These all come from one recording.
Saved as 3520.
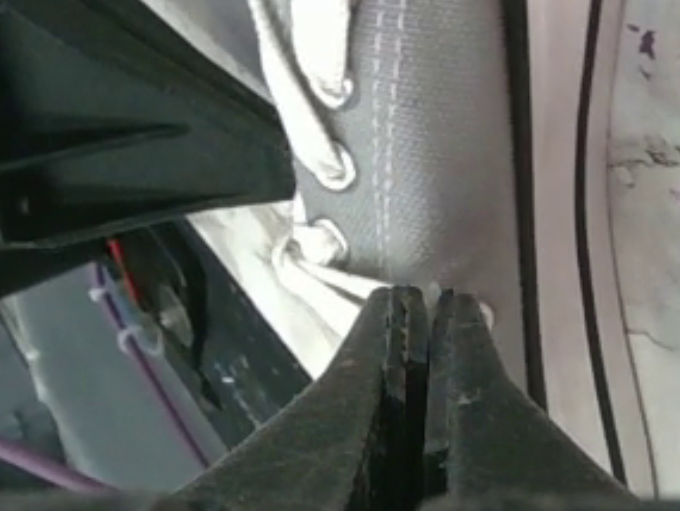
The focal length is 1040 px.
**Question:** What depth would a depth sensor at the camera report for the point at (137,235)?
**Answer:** 477 mm

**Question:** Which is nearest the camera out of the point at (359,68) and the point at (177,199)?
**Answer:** the point at (359,68)

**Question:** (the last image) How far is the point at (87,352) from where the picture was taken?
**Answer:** 732 mm

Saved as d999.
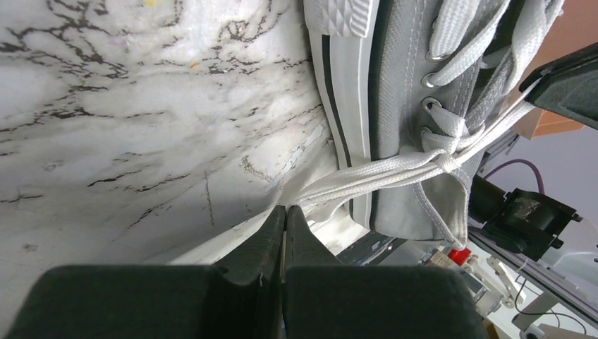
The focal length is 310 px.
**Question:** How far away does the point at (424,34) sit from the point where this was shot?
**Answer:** 92 mm

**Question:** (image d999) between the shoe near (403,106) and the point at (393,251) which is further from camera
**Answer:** the point at (393,251)

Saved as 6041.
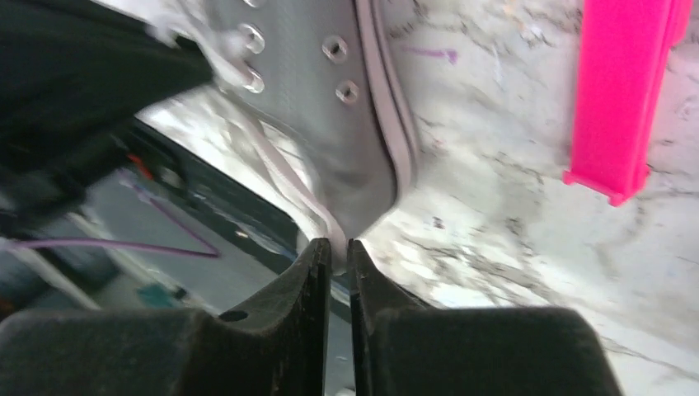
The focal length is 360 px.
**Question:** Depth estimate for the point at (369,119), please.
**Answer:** 158 mm

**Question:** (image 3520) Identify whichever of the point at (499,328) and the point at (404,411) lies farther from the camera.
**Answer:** the point at (499,328)

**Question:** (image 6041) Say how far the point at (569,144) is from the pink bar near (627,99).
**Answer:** 40 mm

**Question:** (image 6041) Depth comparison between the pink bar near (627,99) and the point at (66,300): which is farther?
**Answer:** the point at (66,300)

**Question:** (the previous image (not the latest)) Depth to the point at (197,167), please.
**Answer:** 107 mm

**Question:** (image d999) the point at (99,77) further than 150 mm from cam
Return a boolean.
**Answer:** false

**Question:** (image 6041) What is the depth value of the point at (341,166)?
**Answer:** 161 mm

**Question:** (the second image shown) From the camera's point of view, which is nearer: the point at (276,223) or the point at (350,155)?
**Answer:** the point at (276,223)

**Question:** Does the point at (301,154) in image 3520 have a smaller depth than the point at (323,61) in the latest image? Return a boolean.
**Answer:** false

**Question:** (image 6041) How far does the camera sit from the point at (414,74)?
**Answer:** 170 mm

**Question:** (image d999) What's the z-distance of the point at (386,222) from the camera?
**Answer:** 187 mm

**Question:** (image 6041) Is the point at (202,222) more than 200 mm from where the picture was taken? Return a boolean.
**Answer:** true

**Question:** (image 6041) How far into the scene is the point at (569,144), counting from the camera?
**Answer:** 153 mm

